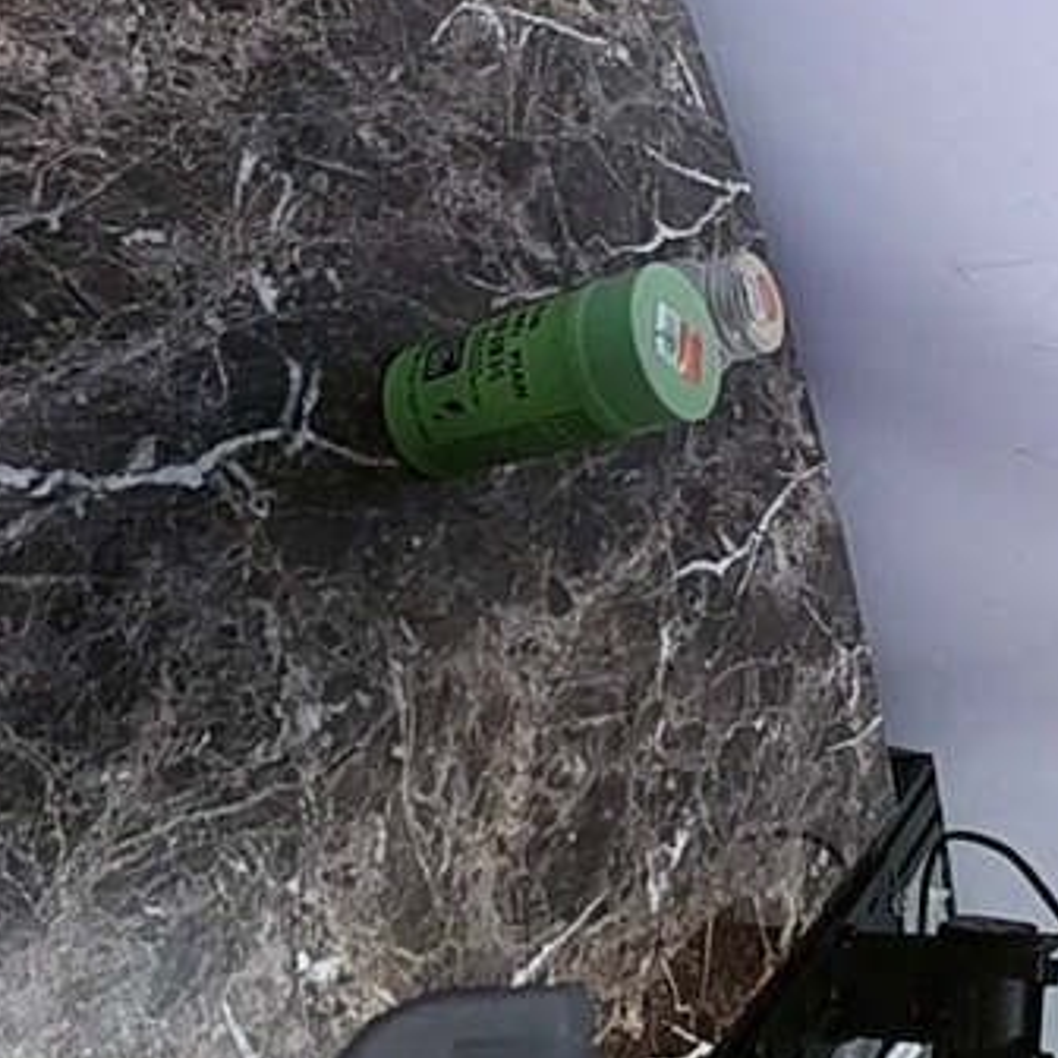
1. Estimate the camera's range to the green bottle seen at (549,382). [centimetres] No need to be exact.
Approx. 32 centimetres.
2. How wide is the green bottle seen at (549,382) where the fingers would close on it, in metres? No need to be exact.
Approx. 0.05 metres.
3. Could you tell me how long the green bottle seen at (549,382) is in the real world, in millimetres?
Approx. 117 millimetres.
